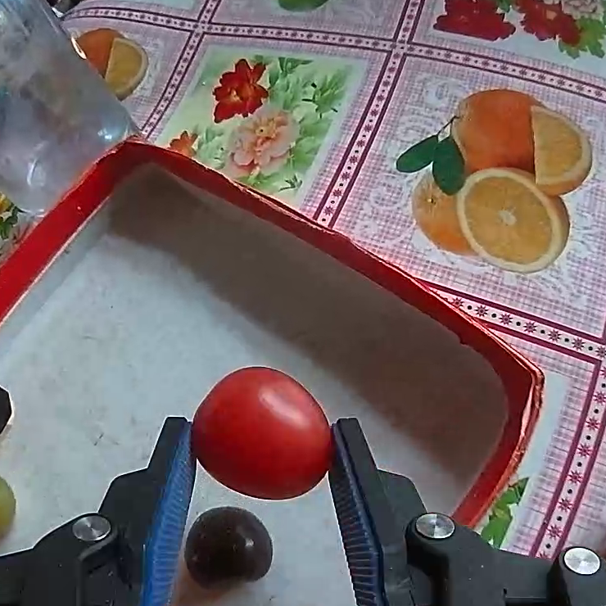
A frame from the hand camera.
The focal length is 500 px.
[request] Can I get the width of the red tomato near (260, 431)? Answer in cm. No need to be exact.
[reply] It measures about 3 cm.
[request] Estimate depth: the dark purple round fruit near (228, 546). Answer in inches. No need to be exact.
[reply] About 5 in.
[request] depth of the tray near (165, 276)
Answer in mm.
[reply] Around 213 mm.
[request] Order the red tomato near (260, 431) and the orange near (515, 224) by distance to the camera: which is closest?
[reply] Should be the red tomato.
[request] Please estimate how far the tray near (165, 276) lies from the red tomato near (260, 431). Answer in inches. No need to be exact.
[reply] My estimate is 5 in.
